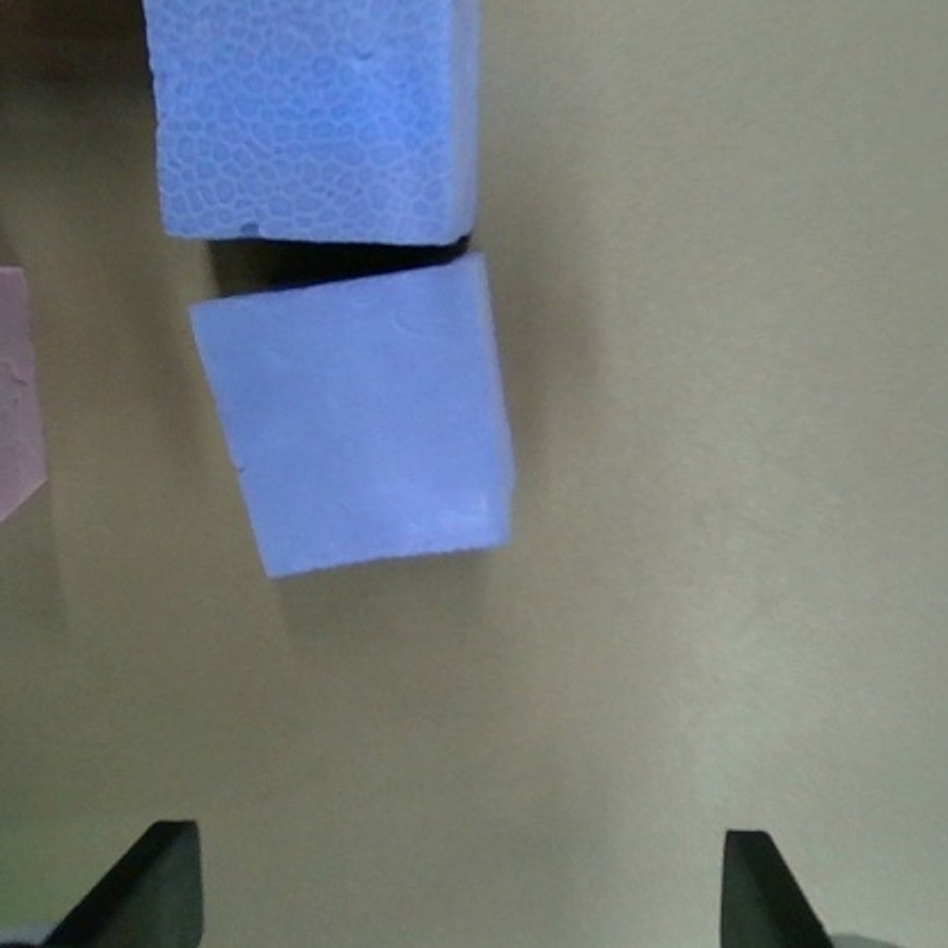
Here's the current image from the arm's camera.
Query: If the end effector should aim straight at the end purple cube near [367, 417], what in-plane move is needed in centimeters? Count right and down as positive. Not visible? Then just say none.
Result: (-2.2, -8.5)
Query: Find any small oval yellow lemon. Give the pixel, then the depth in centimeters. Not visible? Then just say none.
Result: none
